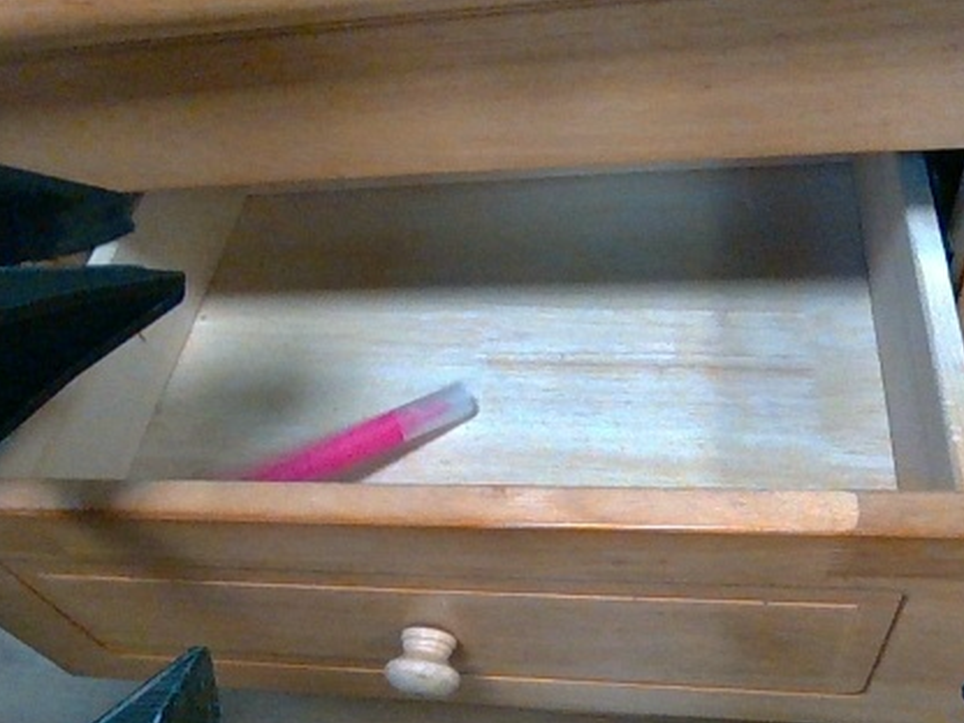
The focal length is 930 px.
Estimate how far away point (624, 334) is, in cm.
41.0
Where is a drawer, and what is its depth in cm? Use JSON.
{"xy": [714, 501], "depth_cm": 23.3}
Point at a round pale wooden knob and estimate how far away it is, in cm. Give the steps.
Position in the image: (420, 673)
Endpoints: (422, 626), (422, 696)
Size in pixels = 696 - 626 = 70 px
Real size ~ 2.2 cm
Depth = focal length * real size / size in pixels = 930 * 2.2 / 70 = 29.2 cm
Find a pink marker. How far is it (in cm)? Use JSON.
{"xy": [399, 429], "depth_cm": 38.7}
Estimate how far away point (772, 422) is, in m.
0.37
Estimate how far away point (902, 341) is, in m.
0.34
